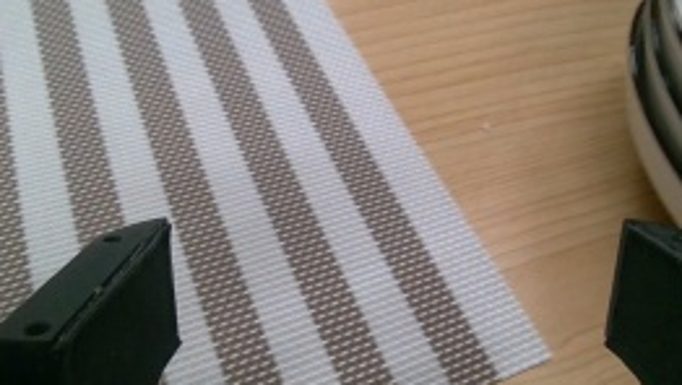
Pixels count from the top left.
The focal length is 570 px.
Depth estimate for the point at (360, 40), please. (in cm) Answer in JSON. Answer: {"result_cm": 18.9}
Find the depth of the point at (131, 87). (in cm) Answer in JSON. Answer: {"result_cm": 16.4}
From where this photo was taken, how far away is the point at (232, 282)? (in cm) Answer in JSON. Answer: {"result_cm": 13.0}
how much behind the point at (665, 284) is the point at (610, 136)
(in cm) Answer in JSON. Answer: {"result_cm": 9.3}
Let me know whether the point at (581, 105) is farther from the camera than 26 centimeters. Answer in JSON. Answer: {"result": false}
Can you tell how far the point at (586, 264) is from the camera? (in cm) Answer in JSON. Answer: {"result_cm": 14.4}
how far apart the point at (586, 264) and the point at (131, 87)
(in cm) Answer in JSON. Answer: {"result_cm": 13.5}
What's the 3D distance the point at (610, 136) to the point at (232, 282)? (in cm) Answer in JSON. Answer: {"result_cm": 12.3}
